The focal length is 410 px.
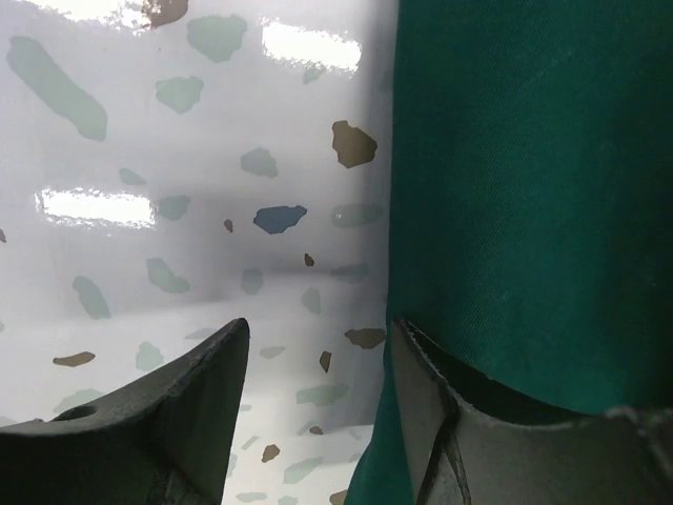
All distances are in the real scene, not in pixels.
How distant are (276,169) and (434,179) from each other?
0.056 metres

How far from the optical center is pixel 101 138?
0.128m

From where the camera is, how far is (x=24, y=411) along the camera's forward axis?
0.160 m

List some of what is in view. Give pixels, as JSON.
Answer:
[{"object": "cloth", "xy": [527, 179]}]

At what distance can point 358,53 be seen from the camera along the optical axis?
0.450 ft

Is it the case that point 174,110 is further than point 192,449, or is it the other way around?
point 174,110

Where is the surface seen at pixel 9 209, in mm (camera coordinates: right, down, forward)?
(-107, -15, 129)

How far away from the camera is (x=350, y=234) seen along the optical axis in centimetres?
16.5

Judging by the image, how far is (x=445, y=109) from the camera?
12.4cm

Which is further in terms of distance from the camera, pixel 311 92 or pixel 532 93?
pixel 311 92

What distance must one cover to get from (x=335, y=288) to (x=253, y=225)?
0.147 feet

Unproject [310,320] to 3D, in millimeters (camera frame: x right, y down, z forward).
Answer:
(-14, 28, 178)

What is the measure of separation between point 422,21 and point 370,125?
3.8cm

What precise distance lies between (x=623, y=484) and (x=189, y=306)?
15.0cm

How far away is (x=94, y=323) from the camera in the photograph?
15.3 cm

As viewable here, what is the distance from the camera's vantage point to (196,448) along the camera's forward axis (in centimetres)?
9.0

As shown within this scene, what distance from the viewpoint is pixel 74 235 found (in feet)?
0.452

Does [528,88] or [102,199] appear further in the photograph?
[102,199]
